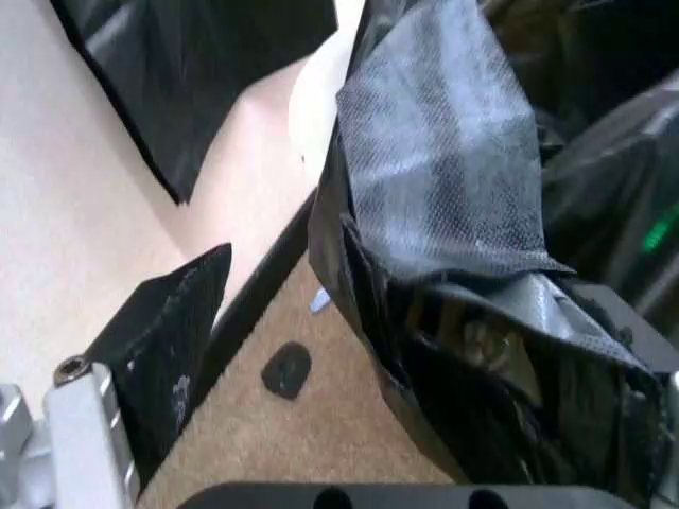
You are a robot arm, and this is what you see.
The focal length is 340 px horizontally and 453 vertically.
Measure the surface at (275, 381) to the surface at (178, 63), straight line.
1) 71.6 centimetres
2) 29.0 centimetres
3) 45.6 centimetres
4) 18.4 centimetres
2)
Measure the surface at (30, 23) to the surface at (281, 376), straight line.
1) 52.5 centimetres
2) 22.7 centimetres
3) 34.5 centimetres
3)
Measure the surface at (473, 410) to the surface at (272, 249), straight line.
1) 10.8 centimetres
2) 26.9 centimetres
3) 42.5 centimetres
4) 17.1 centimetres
3)
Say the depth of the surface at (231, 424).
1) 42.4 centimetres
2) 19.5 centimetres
1)
